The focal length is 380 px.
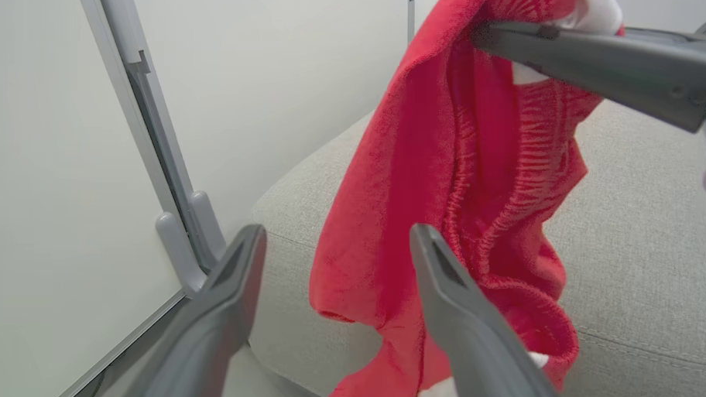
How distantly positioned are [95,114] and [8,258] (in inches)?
8.81

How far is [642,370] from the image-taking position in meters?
0.26

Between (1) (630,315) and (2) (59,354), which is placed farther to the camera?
(2) (59,354)

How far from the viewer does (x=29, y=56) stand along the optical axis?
1.493 ft

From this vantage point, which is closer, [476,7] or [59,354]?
[476,7]

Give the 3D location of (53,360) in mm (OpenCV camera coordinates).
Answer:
(-447, 241, 539)

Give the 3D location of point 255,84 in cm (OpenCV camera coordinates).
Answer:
(-20.6, -24.2, 80.5)

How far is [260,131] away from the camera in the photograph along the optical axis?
850mm

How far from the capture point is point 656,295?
0.28 meters

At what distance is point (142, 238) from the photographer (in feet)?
2.10

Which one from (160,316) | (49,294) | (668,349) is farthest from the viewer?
(160,316)

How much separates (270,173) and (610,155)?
68.2cm

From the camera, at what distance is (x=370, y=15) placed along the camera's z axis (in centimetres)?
117.3

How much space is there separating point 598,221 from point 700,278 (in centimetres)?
8.6

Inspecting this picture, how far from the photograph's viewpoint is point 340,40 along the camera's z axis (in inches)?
41.57

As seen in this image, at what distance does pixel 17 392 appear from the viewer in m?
0.50

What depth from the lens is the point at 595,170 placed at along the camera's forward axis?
41.3 cm

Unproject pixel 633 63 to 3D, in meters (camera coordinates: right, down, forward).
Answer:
(0.088, -0.042, 0.117)

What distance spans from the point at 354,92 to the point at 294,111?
305 mm

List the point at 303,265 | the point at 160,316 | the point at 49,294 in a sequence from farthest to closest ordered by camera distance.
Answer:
the point at 160,316
the point at 49,294
the point at 303,265

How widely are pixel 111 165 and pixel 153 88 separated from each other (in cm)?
14.1

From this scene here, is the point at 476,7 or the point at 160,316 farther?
the point at 160,316

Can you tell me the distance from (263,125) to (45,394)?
0.62 meters
